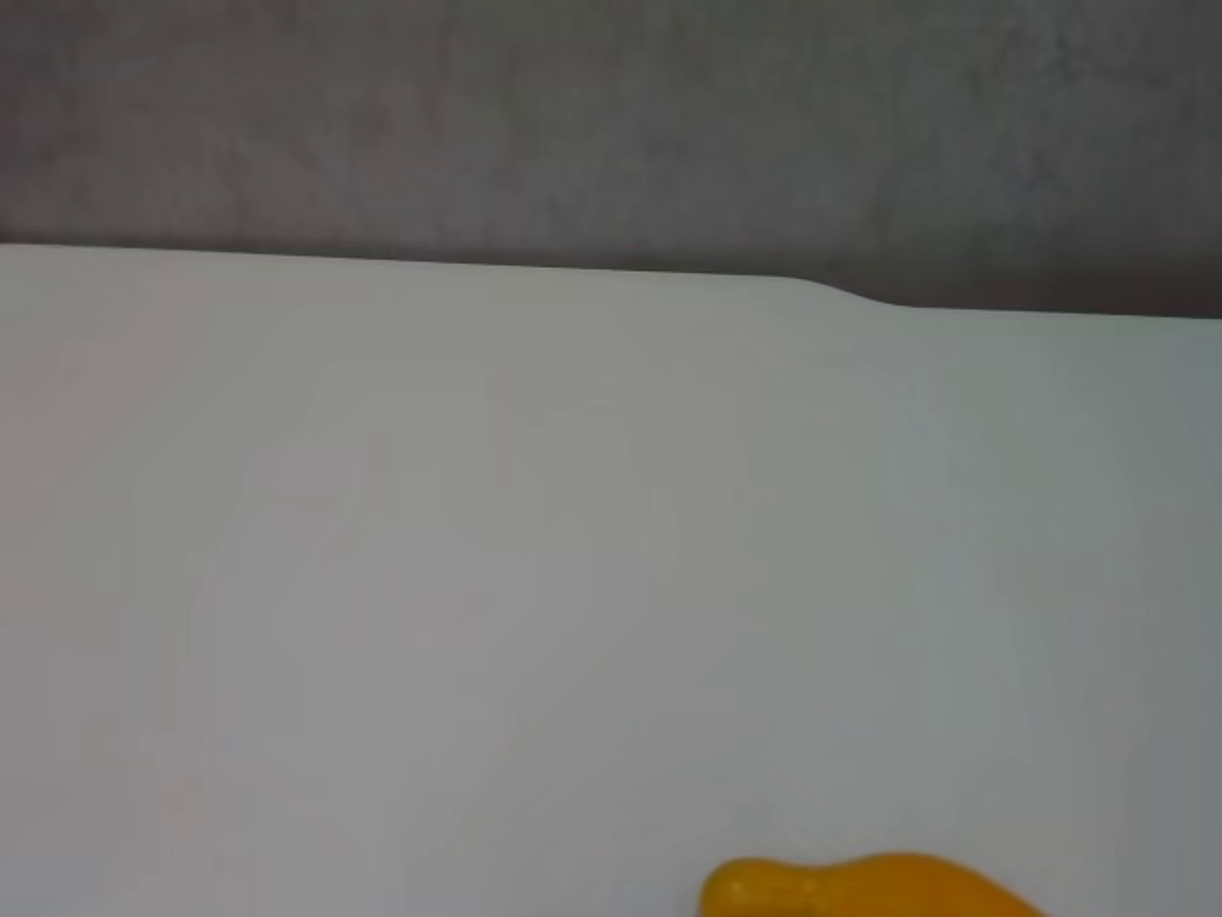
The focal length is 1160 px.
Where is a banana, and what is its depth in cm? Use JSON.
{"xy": [867, 891], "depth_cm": 26.8}
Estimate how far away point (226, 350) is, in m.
0.47
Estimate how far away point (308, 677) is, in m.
0.34
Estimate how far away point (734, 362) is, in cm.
48.5
